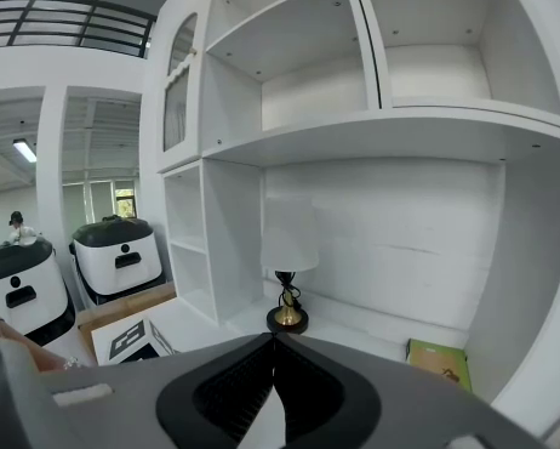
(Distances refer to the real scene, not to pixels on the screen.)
The straight-line distance between the spot at pixel (216, 125) and the spot at pixel (342, 251) is 50.5 cm.
Going straight from the spot at pixel (260, 232) to the spot at pixel (233, 333) covers 34.8 cm.
The segment joining the spot at pixel (239, 254) and the spot at pixel (253, 299) has a length of 19.8 cm.
The range from the camera to the spot at pixel (260, 232) is 65.1 cm.
The distance between the lens and the spot at pixel (239, 254) is 57.5 cm.
The camera is separated from the spot at pixel (342, 251) by 52.1 cm.
In camera coordinates, the spot at pixel (395, 283) has a depth of 43.7 cm.
The z-distance from the camera to the spot at pixel (253, 299) is 64.4 cm.
